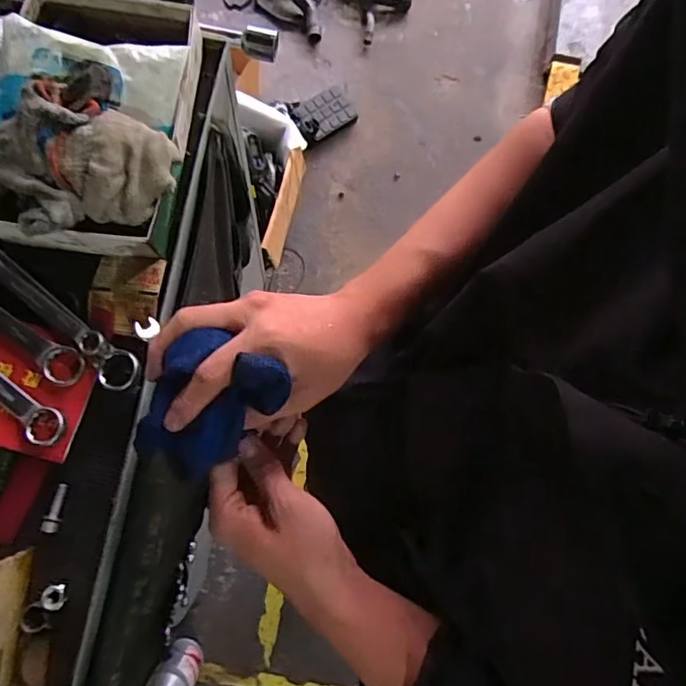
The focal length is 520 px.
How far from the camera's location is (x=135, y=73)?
16.34 inches

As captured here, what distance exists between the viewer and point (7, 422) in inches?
16.35

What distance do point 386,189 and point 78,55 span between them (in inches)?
48.41

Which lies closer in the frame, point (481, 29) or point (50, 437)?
point (50, 437)

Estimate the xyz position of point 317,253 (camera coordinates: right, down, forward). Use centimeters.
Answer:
(-7.6, -25.9, 150.5)

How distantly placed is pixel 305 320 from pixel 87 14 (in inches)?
14.77

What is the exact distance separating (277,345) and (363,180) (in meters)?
1.339

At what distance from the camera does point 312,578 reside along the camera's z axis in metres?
0.329

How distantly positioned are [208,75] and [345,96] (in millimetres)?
1203

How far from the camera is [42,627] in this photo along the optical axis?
0.394 m

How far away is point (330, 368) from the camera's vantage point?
1.136 feet

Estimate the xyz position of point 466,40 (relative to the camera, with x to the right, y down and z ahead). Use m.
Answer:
(0.388, -0.955, 1.629)

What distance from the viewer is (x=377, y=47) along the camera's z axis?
1.622 m

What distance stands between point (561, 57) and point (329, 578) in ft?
5.605

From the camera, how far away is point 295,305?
1.137 ft

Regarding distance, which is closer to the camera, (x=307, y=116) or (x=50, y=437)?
(x=50, y=437)

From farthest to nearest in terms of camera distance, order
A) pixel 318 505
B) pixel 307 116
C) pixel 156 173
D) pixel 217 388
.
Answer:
pixel 307 116
pixel 156 173
pixel 318 505
pixel 217 388

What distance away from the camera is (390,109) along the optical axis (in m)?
1.593

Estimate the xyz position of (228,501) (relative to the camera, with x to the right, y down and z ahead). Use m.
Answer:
(-0.075, 0.103, 0.342)

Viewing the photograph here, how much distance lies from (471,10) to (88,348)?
1756 mm

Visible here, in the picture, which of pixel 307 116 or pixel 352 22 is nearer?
pixel 307 116

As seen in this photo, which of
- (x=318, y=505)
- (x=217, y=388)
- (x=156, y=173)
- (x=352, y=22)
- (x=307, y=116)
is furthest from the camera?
(x=352, y=22)

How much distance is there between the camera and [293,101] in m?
1.534
